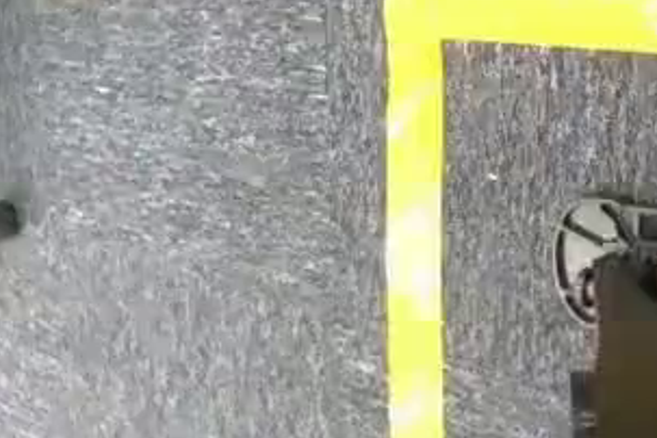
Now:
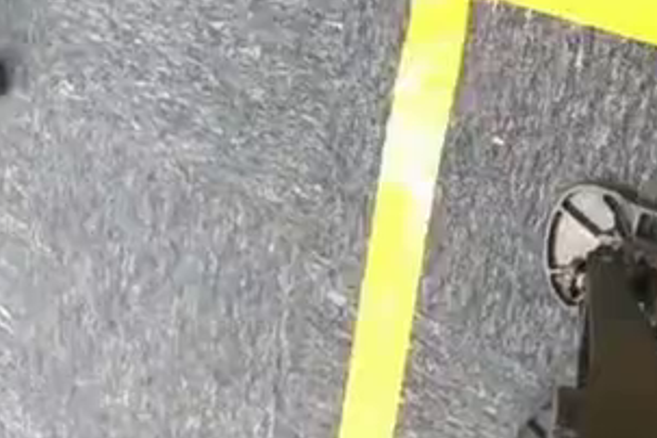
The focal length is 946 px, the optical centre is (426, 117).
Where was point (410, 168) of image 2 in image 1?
[414, 220]
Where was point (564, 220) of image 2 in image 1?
[568, 237]
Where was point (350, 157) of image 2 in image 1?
[355, 223]
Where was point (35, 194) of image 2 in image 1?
[60, 326]
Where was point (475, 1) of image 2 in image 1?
[447, 45]
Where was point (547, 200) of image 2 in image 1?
[549, 224]
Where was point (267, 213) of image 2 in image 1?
[285, 296]
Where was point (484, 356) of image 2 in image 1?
[518, 395]
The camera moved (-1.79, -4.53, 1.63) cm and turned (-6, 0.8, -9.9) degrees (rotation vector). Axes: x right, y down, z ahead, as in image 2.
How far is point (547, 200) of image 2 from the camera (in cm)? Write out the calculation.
In image 1: (549, 224)
Lens distortion: small
Corrected for the turn = (549, 224) rotated by (6, -0.8, 9.9) degrees = (523, 143)
Disparity in y = 143 - 200 = -57 px
Pixels from centre = 143 - 117 = 26 px
Depth = (focal length * move down - pixels from centre * move ahead) / disparity = (946 * (-4.53) - 26 * 1.63) / (-57) = (-4285.38 - 42.38) / (-57) = -4327.76 / (-57) = 75.9 cm
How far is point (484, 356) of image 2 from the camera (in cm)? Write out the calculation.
In image 1: (518, 395)
Lens distortion: small
Corrected for the turn = (518, 395) rotated by (6, -0.8, 9.9) degrees = (463, 301)
Disparity in y = 301 - 356 = -55 px
Pixels from centre = 301 - 117 = 184 px
Depth = (focal length * move down - pixels from centre * move ahead) / disparity = (946 * (-4.53) - 184 * 1.63) / (-55) = (-4285.38 - 299.92) / (-55) = -4585.3 / (-55) = 83.4 cm
